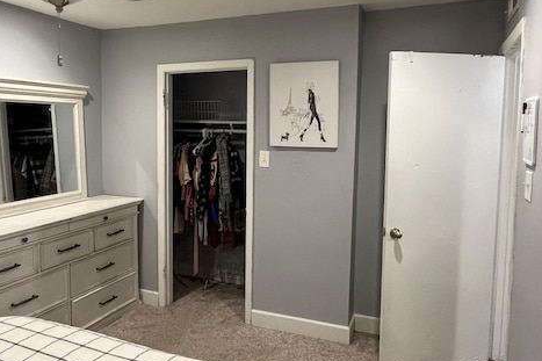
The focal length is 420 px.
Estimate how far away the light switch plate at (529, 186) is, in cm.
164.6
